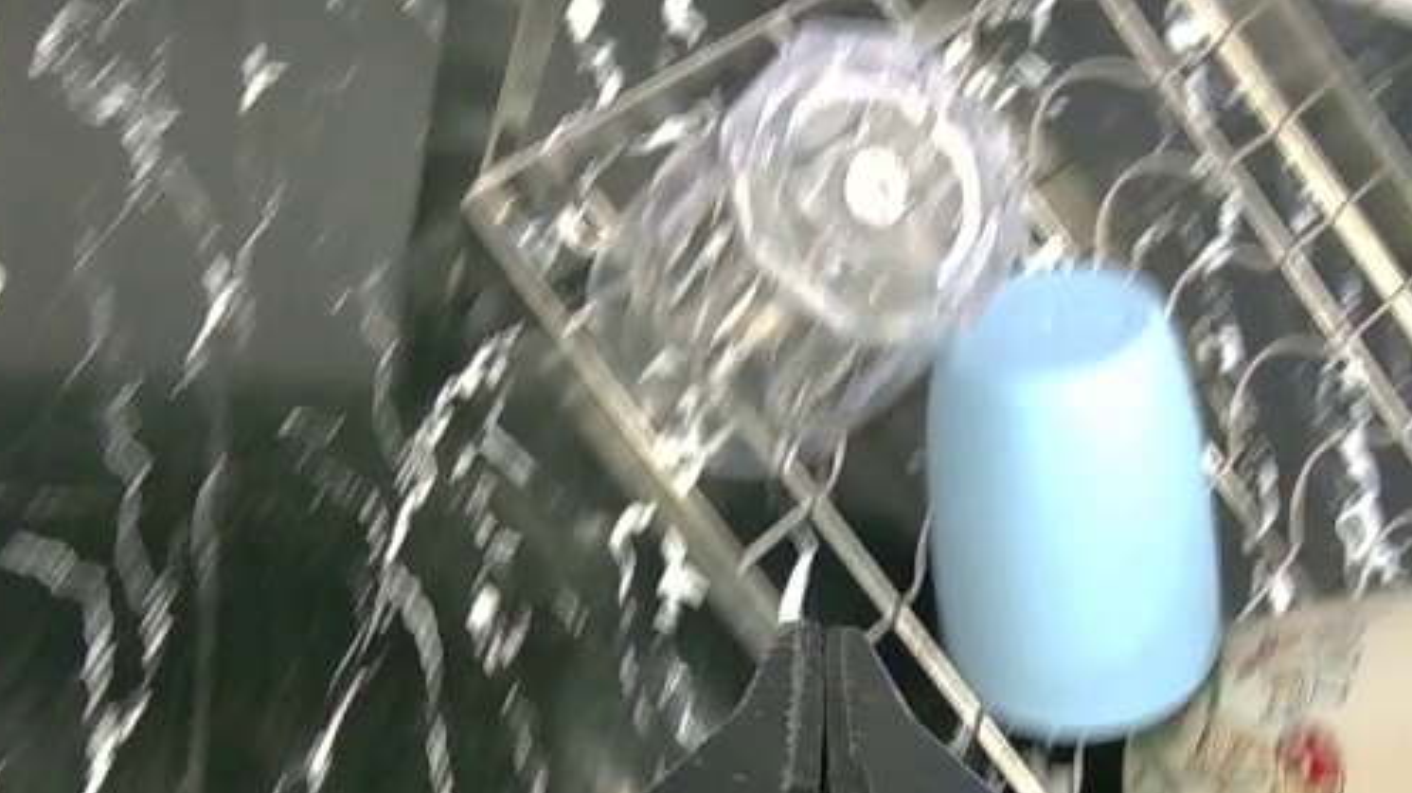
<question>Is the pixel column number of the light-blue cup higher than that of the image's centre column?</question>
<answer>yes</answer>
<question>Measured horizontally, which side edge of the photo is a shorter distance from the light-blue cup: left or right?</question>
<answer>right</answer>
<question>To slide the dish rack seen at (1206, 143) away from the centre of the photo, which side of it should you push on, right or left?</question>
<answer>left</answer>
